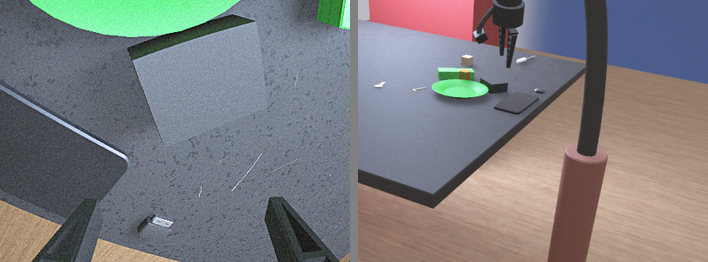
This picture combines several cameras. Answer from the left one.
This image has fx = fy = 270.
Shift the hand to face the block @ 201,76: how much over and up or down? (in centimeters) 1.0 cm to the right / 3.1 cm up
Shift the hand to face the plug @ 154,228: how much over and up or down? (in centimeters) 2.3 cm to the left / 10.6 cm down
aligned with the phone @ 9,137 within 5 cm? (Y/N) N
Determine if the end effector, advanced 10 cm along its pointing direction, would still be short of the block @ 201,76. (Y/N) N
